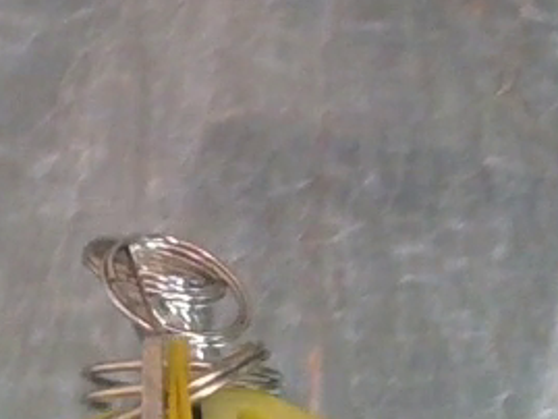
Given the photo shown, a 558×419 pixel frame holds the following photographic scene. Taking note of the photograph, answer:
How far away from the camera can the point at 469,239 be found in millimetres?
398

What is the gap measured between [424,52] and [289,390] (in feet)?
0.57

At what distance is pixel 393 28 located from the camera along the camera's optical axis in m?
0.41

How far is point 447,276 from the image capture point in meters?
0.39

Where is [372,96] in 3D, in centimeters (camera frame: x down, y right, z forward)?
(-5.6, 4.5, 40.4)

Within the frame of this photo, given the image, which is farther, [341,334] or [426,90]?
[426,90]

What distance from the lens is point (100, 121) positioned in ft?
1.27

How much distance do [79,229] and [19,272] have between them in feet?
0.11

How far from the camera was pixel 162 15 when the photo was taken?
1.308 ft

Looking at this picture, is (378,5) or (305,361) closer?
(305,361)

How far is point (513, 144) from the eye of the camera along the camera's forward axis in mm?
409

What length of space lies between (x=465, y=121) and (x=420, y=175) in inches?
1.42

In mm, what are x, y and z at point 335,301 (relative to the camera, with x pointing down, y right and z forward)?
(41, 24, 385)

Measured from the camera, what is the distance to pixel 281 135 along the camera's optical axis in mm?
396

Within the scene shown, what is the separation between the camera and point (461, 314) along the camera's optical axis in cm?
39.2

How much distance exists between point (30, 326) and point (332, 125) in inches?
6.73

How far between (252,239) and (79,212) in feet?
0.27

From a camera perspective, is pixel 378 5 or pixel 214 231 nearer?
pixel 214 231

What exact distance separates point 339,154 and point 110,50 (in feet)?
0.40

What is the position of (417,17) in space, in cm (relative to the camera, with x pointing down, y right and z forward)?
(-9.7, 6.9, 41.4)

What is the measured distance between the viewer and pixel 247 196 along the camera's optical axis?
389mm
